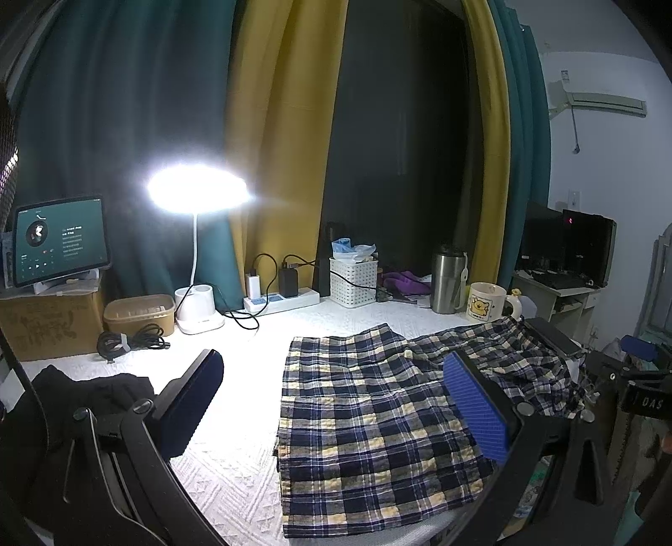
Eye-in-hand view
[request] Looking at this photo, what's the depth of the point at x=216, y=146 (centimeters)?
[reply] 40.4 centimeters
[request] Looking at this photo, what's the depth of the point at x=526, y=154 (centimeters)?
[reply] 89.8 centimeters
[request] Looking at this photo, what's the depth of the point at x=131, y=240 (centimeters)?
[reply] 41.7 centimeters
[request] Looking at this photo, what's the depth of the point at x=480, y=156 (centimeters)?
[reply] 79.8 centimeters
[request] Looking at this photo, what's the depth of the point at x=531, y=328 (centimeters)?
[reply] 46.7 centimeters
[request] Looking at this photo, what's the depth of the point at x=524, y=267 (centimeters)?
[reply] 123.1 centimeters
